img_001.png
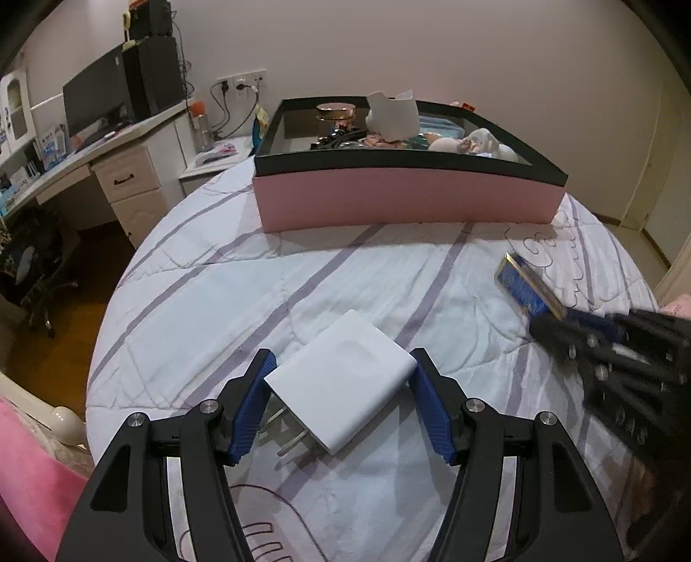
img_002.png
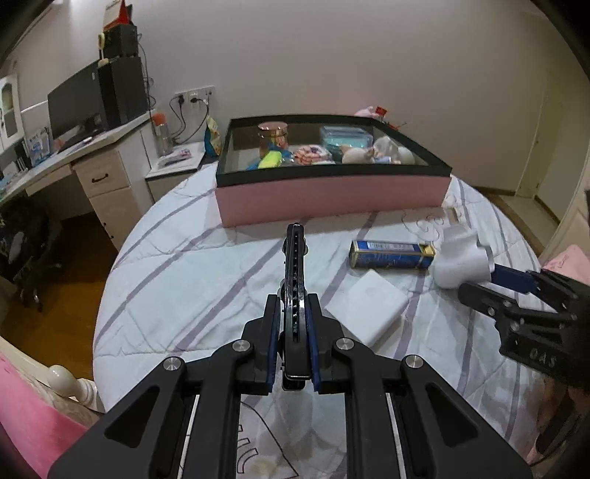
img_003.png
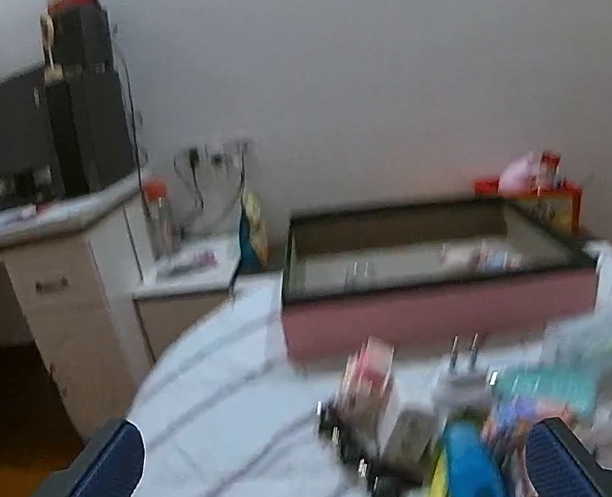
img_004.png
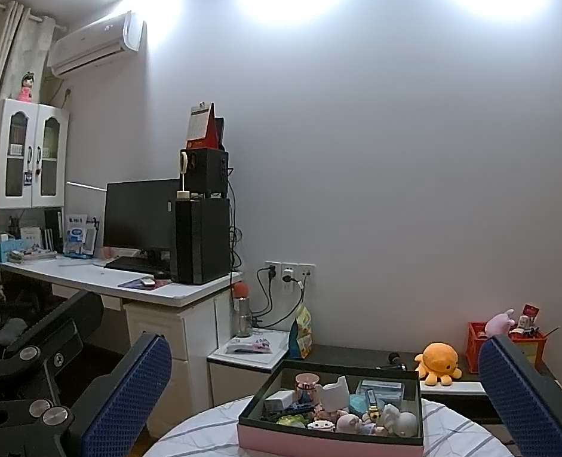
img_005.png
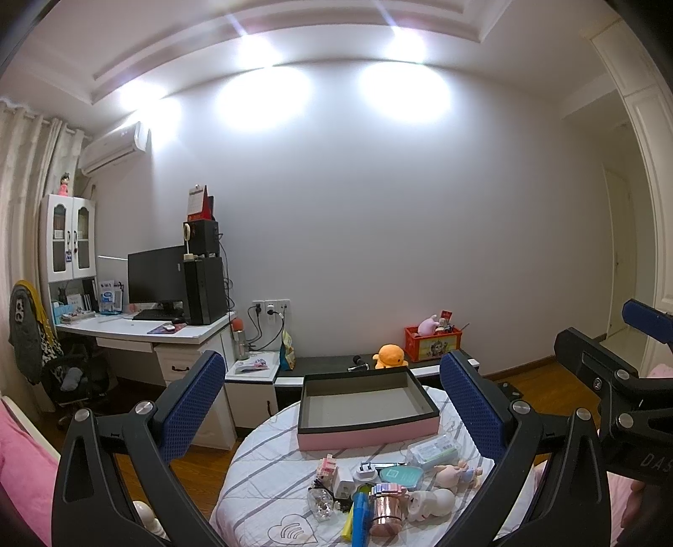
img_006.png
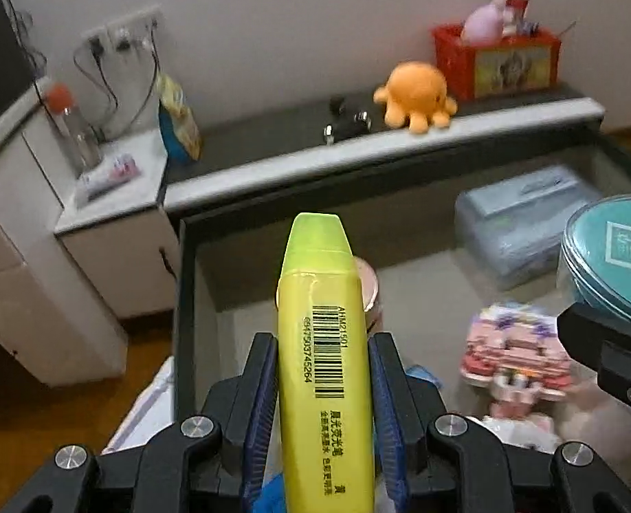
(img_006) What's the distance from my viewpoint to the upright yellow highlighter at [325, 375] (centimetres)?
Close to 10.3 cm.
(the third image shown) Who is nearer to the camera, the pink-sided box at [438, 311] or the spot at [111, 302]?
It's the pink-sided box at [438, 311].
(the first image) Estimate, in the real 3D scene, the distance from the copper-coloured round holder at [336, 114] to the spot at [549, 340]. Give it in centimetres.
Around 27.8 cm.
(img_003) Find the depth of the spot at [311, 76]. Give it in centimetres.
Maybe 140.0 cm.
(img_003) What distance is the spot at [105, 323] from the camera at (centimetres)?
It's 111.7 cm away.
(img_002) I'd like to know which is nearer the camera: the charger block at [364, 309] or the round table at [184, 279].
The charger block is closest.
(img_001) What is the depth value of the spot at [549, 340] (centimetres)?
The depth is 11.0 cm.
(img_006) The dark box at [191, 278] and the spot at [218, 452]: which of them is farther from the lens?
The dark box at [191, 278] lies farther out.
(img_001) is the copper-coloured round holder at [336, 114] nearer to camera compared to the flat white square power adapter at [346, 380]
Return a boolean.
False
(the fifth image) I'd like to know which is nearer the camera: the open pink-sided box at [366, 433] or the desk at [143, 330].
That would be the open pink-sided box.
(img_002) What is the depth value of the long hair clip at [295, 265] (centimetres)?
12.0 cm, roughly.
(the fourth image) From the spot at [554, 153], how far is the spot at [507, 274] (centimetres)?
Around 59.3 cm, point to point.
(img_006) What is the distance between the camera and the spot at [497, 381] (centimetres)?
It's roughly 15.2 cm from the lens.
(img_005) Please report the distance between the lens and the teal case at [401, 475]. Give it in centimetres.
It's about 30.0 cm away.
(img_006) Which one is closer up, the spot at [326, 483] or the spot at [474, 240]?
It looks like the spot at [326, 483] is nearer.
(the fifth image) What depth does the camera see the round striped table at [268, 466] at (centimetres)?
Depth: 36.0 cm.
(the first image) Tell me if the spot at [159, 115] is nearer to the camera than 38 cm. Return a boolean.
False
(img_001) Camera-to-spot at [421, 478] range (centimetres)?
Looks like 8.2 cm.
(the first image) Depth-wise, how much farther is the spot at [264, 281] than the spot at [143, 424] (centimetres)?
Close to 9.4 cm.
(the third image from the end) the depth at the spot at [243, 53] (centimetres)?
It's roughly 175.3 cm from the lens.
